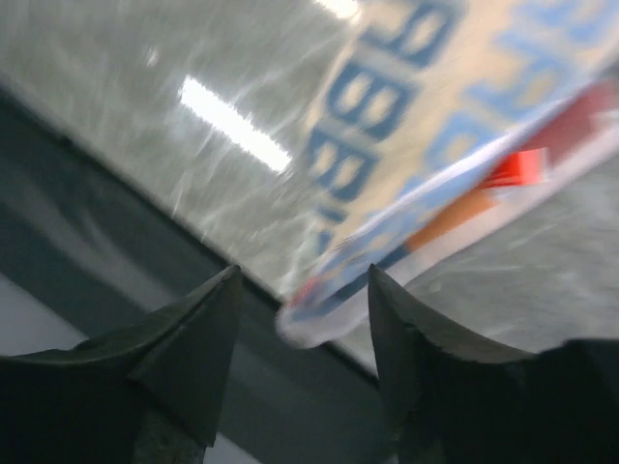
Find the distance between the surface at (429,310) and the camera. Reply in plain English.

Approximately 0.098 m.

Please tell me the depth of the surface at (18,92) as seen from the camera. Reply in plain English.

Depth: 0.255 m.

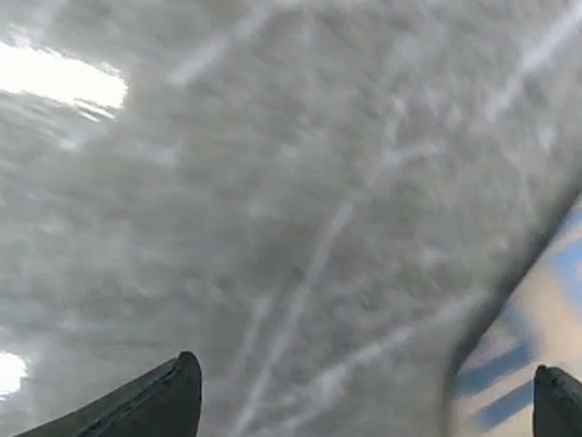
Find the distance between the surface at (224,321) and the camera. Reply in plain English.

Approximately 0.272 m.

Please tell me the depth of the surface at (231,266) as seen from the camera. Reply in plain English.

Depth: 0.271 m.

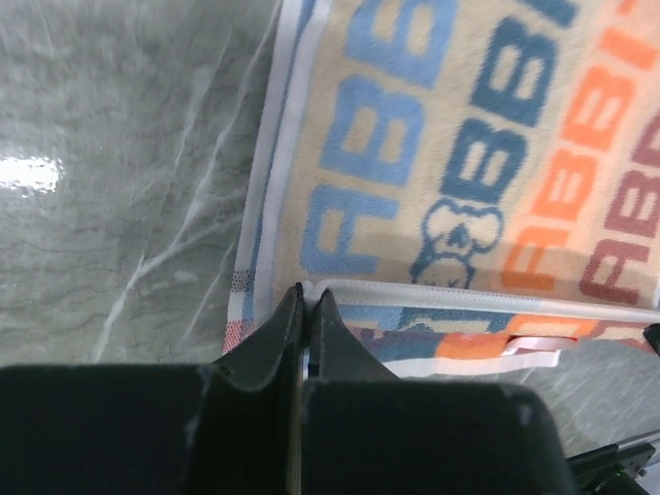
Find the distance between the surface at (557,368) and the camera. Reply in plain English.

Approximately 0.324 m.

Please tell me the depth of the surface at (471,100) as seen from the camera. Reply in plain English.

Depth: 0.170 m.

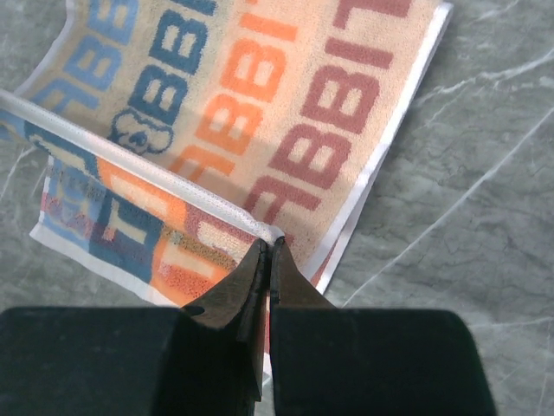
Find the distance between the surface at (293,76) and the camera. Reply in plain English.

Approximately 0.214 m.

Please tell me the depth of the surface at (156,155) as seen from the camera. Reply in plain English.

Depth: 0.231 m.

